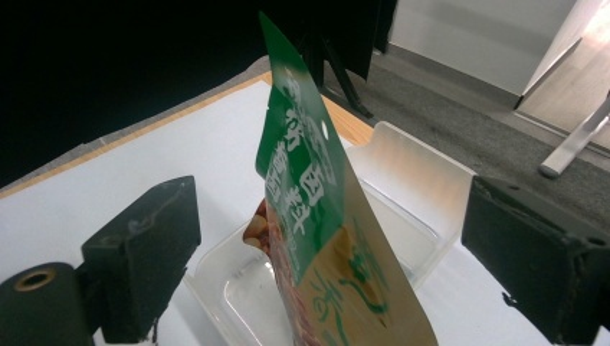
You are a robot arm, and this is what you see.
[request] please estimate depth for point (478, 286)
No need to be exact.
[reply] 12 inches
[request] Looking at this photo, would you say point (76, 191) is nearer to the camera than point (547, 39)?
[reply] yes
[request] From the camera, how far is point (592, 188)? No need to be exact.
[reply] 46 inches
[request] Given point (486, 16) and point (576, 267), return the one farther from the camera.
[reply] point (486, 16)
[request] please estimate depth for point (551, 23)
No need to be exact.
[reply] 48 inches
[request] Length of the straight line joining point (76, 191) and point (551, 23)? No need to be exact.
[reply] 63 inches
